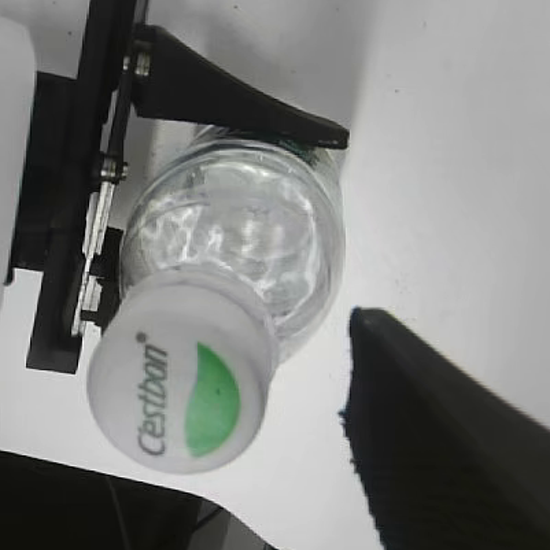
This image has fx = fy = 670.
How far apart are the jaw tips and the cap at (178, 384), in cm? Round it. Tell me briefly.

The cap at (178, 384) lies roughly 1 cm from the fingertips.

